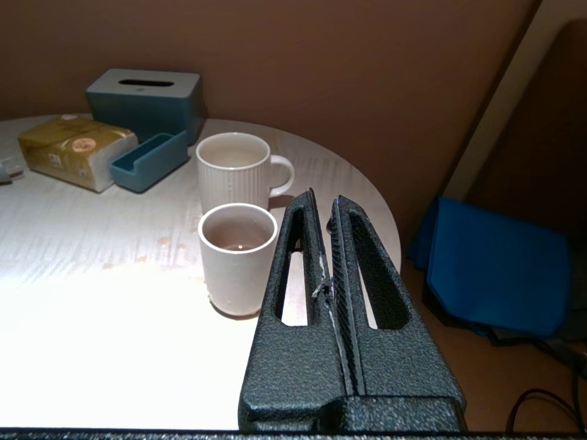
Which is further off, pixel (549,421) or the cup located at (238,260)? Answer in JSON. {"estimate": "pixel (549,421)"}
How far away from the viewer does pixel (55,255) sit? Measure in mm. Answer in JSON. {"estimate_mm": 474}
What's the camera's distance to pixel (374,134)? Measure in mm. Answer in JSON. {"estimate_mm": 827}
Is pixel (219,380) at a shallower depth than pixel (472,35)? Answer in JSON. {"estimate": true}
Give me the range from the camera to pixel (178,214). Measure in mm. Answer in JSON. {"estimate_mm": 546}
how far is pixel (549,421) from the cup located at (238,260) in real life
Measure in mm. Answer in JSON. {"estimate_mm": 664}
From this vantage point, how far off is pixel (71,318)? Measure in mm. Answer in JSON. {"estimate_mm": 408}
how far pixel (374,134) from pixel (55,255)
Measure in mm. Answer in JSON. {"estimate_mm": 619}
